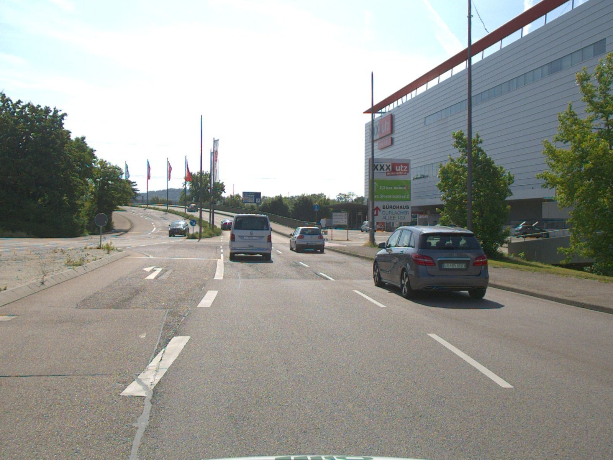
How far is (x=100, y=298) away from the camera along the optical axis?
12.0m

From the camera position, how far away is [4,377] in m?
5.95

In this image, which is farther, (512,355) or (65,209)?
(65,209)

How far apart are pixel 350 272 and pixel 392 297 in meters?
6.61

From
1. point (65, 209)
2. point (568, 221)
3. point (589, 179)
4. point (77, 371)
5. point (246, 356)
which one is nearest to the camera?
point (77, 371)

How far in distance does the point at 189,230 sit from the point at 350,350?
5226cm

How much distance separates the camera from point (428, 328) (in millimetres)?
9187

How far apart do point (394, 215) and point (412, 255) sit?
31112mm

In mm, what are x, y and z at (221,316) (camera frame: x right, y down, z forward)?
(-1411, 1356, 10220)

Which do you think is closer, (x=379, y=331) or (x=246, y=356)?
(x=246, y=356)

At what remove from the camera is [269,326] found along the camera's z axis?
9.11 meters

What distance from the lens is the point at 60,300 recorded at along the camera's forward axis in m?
11.6

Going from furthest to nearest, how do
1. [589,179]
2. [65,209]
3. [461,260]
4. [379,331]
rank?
[65,209] → [589,179] → [461,260] → [379,331]

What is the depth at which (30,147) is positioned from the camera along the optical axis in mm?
68245

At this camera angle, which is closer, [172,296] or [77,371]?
[77,371]

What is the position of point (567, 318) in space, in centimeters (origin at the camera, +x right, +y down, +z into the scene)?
(437, 141, 1048)

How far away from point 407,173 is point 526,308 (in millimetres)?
32493

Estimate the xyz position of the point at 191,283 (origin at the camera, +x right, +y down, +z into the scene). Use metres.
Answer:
(-2.87, 1.28, 15.41)

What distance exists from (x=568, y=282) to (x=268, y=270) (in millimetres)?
8939

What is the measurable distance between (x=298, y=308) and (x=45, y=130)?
217 ft

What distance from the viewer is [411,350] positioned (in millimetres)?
7549

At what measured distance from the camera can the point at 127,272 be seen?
17.7 meters

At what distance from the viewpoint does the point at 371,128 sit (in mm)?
41348
